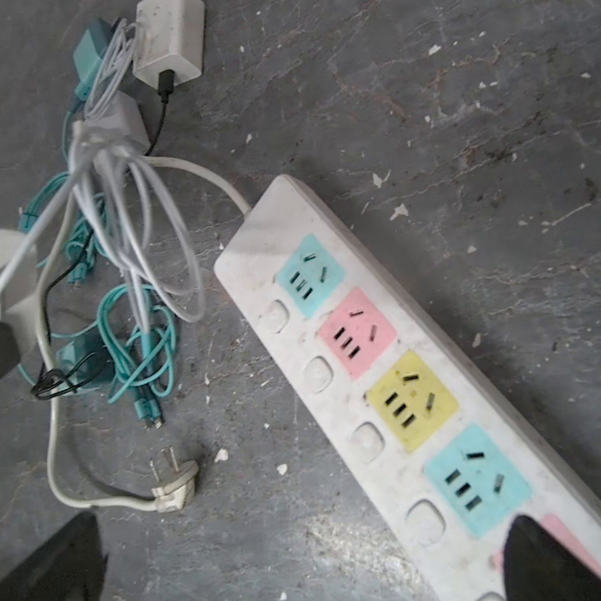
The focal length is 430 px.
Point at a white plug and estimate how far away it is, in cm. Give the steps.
Position in the image: (168, 46)
Edge pixels: (135, 34), (203, 37)
Size in pixels = √((203 - 135)² + (37 - 34)²) = 68 px
Real size ≈ 5.5 cm
Depth = focal length · real size / size in pixels = 430 · 5.5 / 68 = 34.8 cm
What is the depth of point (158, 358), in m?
0.34
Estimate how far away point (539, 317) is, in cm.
20.9
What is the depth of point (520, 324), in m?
0.21
